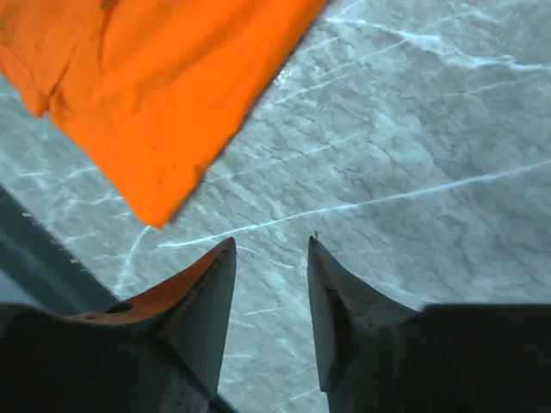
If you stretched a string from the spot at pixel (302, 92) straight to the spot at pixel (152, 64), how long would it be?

Around 3.7 inches

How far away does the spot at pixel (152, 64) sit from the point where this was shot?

Around 8.1 inches

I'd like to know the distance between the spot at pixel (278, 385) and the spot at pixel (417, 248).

Around 8.0 inches

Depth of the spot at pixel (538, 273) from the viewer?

Around 7.5 inches

